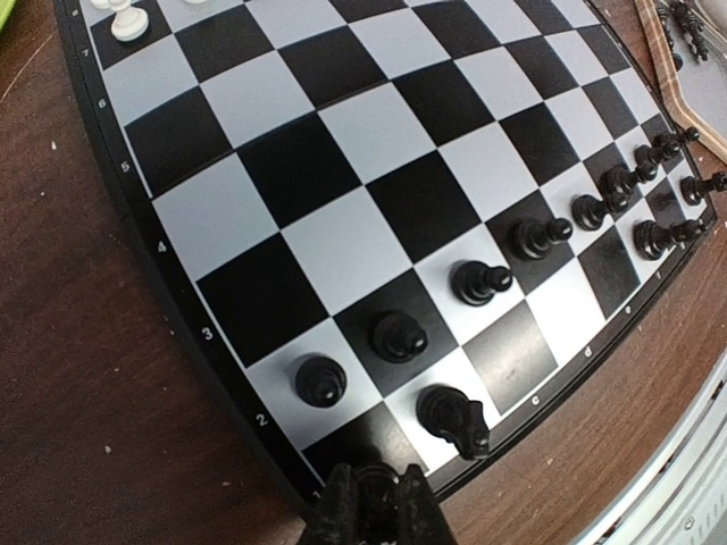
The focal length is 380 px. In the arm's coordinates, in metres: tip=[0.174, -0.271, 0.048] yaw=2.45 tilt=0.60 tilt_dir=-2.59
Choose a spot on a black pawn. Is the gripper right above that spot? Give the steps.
Black pawn: at (475, 281)
Going straight down, the gripper lands at: (371, 470)
Offset right in the image: about 0.034 m
Offset up in the image: about 0.057 m
Image right, in the arm's axes = (cos(yaw), sin(yaw)) = (cos(2.45), sin(2.45)) = (-0.770, 0.638)
Image up, in the arm's axes = (-sin(yaw), cos(yaw)) = (-0.638, -0.770)
Move = offset right * image right + offset up * image up = 0.034 * (-0.770, 0.638) + 0.057 * (-0.638, -0.770) = (-0.063, -0.022) m
Goal = tip + move = (0.174, -0.271) + (-0.063, -0.022) = (0.111, -0.293) m
Distance to move = sqrt((-0.063)^2 + (-0.022)^2) = 0.067 m
Lined up (within 0.02 m)? 0.067 >= 0.02, so no
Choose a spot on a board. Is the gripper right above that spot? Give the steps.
Board: at (307, 158)
Going straight down, the gripper lands at: (371, 470)
Offset right in the image: about -0.021 m
Offset up in the image: about 0.097 m
Image right, in the arm's axes = (cos(yaw), sin(yaw)) = (cos(2.45), sin(2.45)) = (-0.770, 0.638)
Image up, in the arm's axes = (-sin(yaw), cos(yaw)) = (-0.638, -0.770)
Move = offset right * image right + offset up * image up = -0.021 * (-0.770, 0.638) + 0.097 * (-0.638, -0.770) = (-0.046, -0.088) m
Goal = tip + move = (0.174, -0.271) + (-0.046, -0.088) = (0.128, -0.359) m
Distance to move = sqrt((-0.046)^2 + (-0.088)^2) = 0.099 m
Lined up (within 0.02 m)? 0.099 >= 0.02, so no
